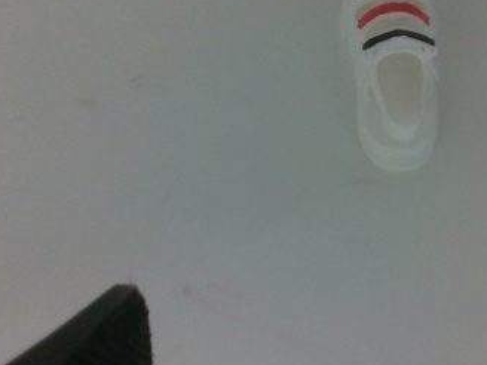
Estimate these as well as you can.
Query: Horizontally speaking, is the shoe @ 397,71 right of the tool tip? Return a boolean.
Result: True
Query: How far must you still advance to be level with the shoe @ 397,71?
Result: 297mm.
